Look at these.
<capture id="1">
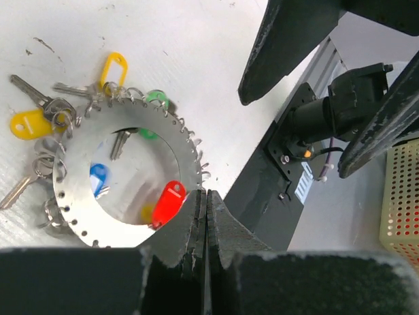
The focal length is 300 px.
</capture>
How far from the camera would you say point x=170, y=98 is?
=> 333 mm
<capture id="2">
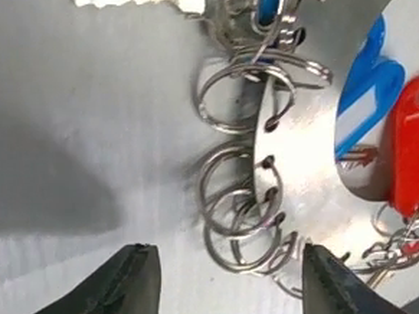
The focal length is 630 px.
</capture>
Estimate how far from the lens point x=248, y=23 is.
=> 141 mm
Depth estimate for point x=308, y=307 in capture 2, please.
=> 128 mm
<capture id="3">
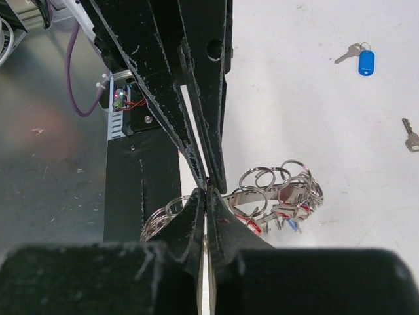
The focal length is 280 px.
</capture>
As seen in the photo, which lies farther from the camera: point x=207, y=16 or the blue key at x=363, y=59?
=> The blue key at x=363, y=59
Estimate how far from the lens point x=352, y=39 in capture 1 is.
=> 633 mm
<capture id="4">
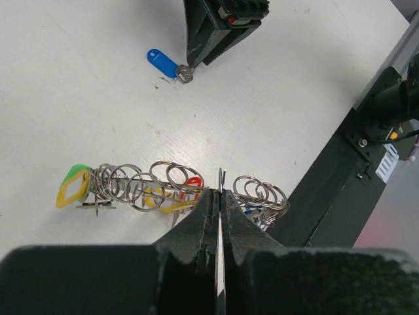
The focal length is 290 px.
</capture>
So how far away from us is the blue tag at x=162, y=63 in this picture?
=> 382 mm
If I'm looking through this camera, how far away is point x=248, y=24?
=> 308 mm
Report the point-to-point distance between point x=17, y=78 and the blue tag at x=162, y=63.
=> 168 mm
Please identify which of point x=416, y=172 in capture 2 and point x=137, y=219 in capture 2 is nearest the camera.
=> Point x=137, y=219 in capture 2
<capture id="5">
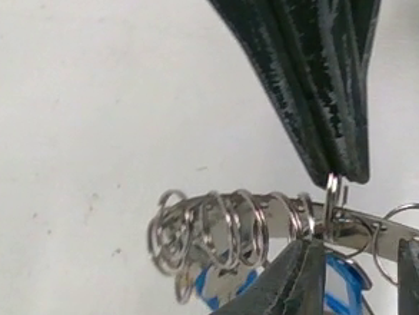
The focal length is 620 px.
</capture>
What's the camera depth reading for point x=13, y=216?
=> 439 mm
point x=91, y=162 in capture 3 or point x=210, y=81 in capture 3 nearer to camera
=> Point x=210, y=81 in capture 3
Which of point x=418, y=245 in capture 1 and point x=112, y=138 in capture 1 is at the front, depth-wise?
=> Point x=112, y=138 in capture 1
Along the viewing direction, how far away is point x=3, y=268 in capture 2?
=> 139 mm
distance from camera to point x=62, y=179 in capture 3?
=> 484 mm
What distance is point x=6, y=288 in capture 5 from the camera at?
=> 418 mm
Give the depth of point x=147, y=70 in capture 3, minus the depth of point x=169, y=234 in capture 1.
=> 40 mm
